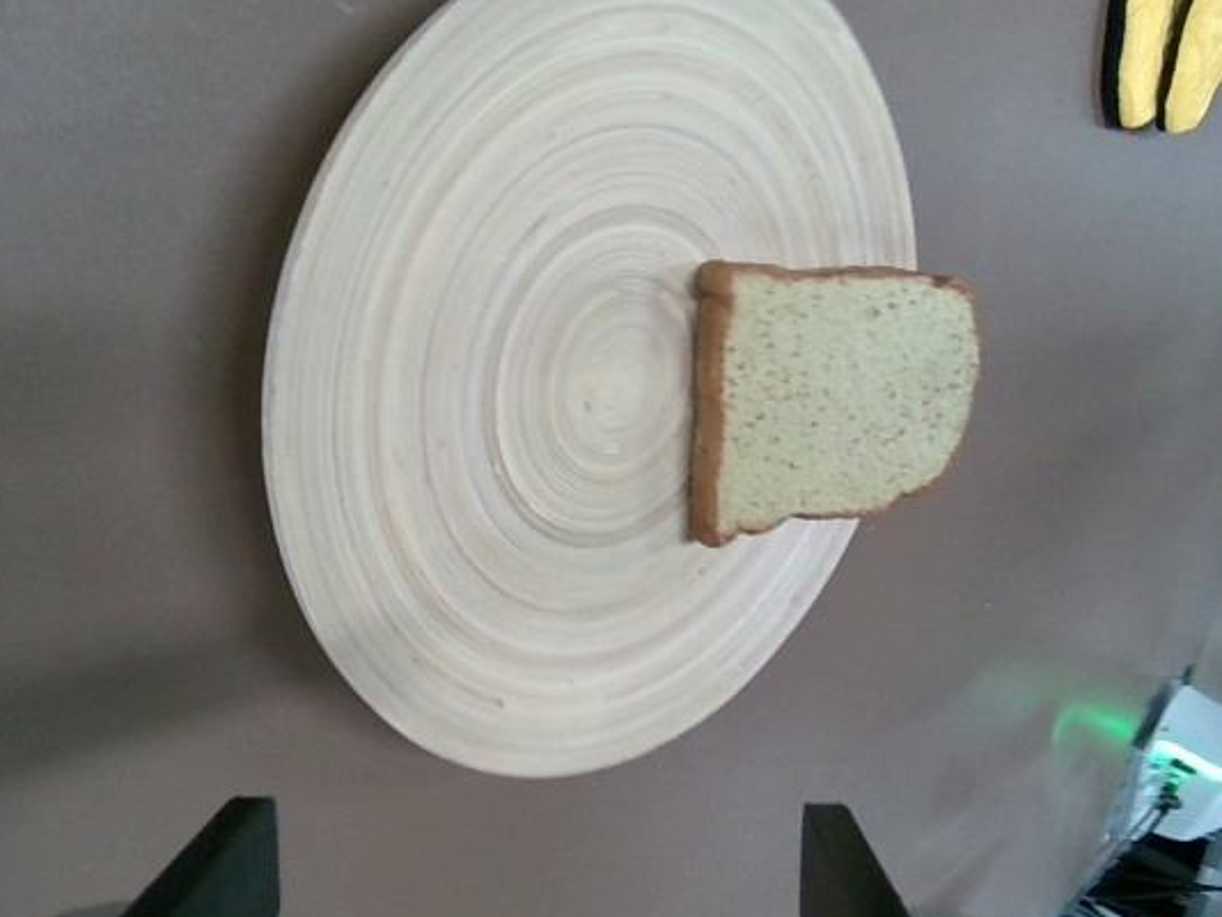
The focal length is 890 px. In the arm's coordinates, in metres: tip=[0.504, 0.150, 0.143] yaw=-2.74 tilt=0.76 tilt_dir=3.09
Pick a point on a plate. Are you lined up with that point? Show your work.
Plate: at (640, 106)
Going straight down, the gripper lands at: (300, 598)
Offset right in the picture ≈ 0.146 m
Offset up in the picture ≈ 0.123 m
Picture right, in the arm's axes = (cos(yaw), sin(yaw)) = (cos(-2.74), sin(-2.74)) = (-0.920, -0.391)
Picture up, in the arm's axes = (-sin(yaw), cos(yaw)) = (0.391, -0.920)
Move = offset right × picture right + offset up × picture up = 0.146 × (-0.920, -0.391) + 0.123 × (0.391, -0.920) = (-0.086, -0.170) m
Target = tip + move = (0.504, 0.150) + (-0.086, -0.170) = (0.418, -0.020) m
Distance to move = √((-0.086)² + (-0.170)²) = 0.191 m
Lined up (within 0.02 m)? 0.191 ≥ 0.02, so no
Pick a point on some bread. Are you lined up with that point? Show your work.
Bread: at (833, 372)
Going straight down, the gripper lands at: (300, 598)
Offset right in the picture ≈ 0.233 m
Offset up in the picture ≈ 0.019 m
Picture right, in the arm's axes = (cos(yaw), sin(yaw)) = (cos(-2.74), sin(-2.74)) = (-0.920, -0.391)
Picture up, in the arm's axes = (-sin(yaw), cos(yaw)) = (0.391, -0.920)
Move = offset right × picture right + offset up × picture up = 0.233 × (-0.920, -0.391) + 0.019 × (0.391, -0.920) = (-0.207, -0.109) m
Target = tip + move = (0.504, 0.150) + (-0.207, -0.109) = (0.297, 0.041) m
Distance to move = √((-0.207)² + (-0.109)²) = 0.234 m
Lined up (within 0.02 m)? 0.234 ≥ 0.02, so no
